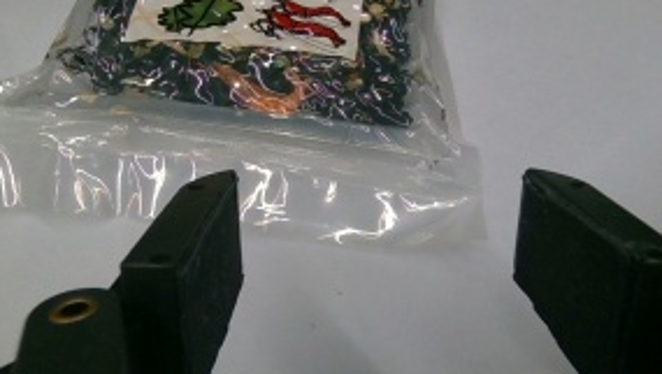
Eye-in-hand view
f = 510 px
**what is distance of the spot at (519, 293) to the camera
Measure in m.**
roughly 0.158 metres

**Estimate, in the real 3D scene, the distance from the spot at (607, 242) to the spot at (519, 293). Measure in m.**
roughly 0.091 metres

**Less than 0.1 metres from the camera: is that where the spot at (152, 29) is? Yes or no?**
no

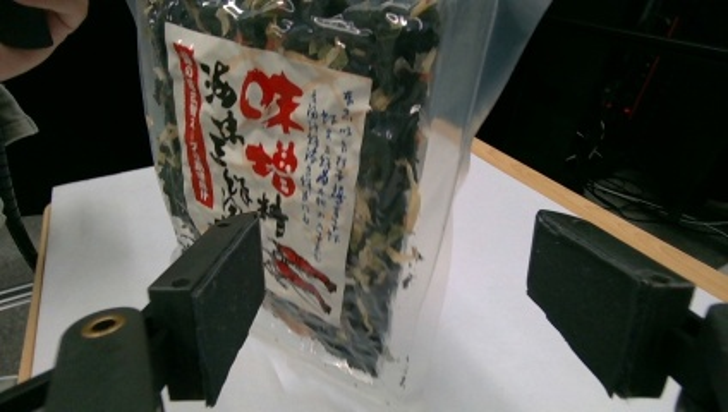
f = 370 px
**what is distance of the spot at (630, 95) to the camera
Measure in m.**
roughly 1.620 metres

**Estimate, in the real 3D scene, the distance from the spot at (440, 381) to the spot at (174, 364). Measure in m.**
roughly 0.228 metres

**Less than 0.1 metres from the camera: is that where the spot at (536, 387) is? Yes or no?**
no

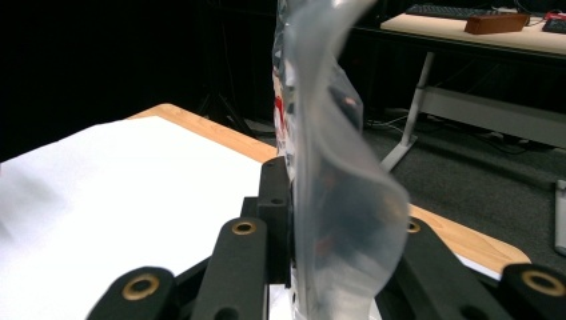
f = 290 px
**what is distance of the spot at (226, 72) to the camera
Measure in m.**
roughly 1.575 metres

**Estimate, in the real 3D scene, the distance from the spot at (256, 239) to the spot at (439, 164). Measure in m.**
roughly 1.732 metres

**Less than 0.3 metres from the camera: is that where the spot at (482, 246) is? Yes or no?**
no

